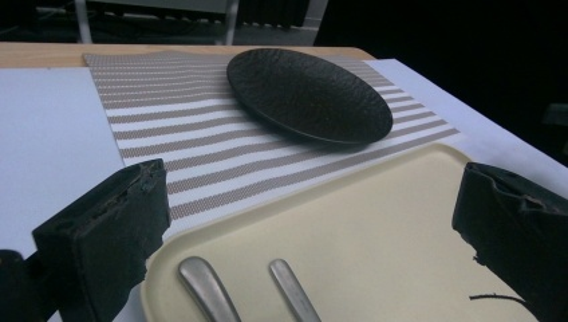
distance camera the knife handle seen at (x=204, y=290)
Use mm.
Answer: ~165 mm
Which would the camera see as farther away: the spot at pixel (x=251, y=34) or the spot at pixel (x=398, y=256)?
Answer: the spot at pixel (x=251, y=34)
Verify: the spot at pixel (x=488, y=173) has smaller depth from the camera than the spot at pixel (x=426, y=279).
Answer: yep
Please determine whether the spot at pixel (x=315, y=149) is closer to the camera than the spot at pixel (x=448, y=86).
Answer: yep
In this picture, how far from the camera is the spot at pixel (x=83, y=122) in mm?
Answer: ~242 mm
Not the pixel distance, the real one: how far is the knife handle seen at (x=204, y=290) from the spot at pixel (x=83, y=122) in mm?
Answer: ~179 mm
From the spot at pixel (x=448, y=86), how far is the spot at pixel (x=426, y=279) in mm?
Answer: ~1067 mm
